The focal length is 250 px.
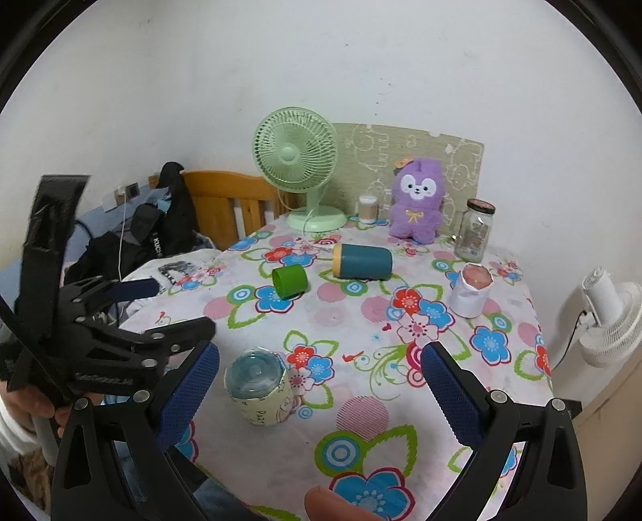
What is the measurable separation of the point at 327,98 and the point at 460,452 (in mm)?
833

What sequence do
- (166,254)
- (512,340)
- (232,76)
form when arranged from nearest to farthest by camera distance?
(512,340)
(232,76)
(166,254)

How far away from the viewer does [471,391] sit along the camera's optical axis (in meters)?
0.068

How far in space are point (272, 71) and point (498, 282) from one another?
895 millimetres

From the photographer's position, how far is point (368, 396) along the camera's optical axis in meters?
0.265

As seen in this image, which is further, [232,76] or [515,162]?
[232,76]

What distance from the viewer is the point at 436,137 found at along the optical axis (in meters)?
0.530

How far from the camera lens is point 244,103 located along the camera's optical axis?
70.1 centimetres

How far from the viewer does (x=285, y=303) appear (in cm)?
41.3

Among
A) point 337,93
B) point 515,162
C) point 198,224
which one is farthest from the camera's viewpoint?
point 198,224

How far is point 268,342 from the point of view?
341mm

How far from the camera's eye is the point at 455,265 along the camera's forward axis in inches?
19.98

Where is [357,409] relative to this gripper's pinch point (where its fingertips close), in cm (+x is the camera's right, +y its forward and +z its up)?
(4.3, 12.2, -11.9)

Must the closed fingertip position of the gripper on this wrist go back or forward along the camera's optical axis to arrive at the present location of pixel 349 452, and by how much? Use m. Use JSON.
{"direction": "forward", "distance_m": 0.078}

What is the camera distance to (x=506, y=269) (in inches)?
19.29

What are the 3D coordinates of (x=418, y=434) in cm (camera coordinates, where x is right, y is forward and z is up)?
(10.9, 21.6, -17.8)

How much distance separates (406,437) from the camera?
0.215 metres

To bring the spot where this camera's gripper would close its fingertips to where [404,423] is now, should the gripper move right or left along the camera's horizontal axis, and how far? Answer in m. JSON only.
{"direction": "right", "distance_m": 0.095}

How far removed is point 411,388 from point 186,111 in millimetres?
1257

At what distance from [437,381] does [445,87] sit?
2.269 feet

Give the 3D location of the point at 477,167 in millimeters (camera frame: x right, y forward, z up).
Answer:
(421, 514, 284)

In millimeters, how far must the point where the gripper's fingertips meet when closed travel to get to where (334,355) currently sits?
206

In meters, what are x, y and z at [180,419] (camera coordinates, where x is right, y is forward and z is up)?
(-0.049, 0.066, -0.052)

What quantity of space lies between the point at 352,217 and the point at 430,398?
0.595 meters

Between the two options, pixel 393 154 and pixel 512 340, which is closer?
pixel 512 340

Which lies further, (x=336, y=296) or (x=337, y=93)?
(x=337, y=93)

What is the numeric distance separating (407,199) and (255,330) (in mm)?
466
